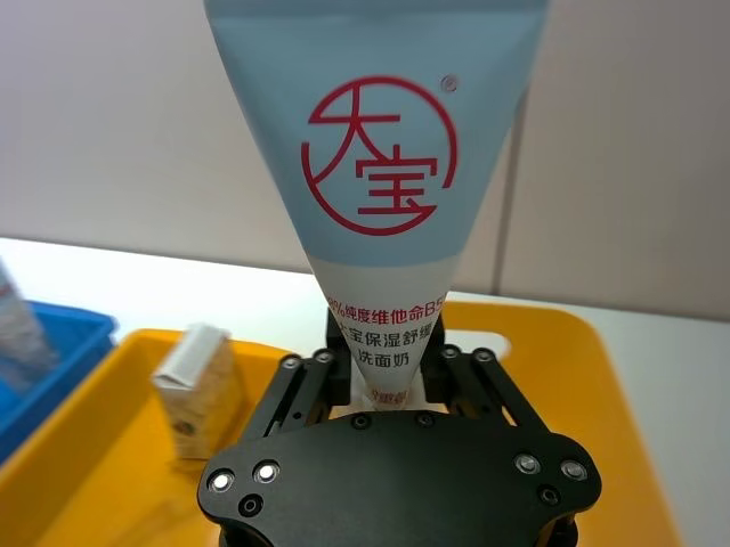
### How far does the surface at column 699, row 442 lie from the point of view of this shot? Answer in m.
The depth is 0.398 m.

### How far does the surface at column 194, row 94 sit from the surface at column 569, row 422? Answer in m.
Best guess: 0.514 m.

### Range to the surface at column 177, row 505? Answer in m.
Somewhere near 0.357 m.

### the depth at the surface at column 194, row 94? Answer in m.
Its depth is about 0.513 m.

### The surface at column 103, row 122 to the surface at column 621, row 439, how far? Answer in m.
Roughly 0.645 m.

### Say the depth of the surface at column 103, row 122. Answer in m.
I'd estimate 0.565 m.

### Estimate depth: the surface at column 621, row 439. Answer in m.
The surface at column 621, row 439 sits about 0.287 m away.

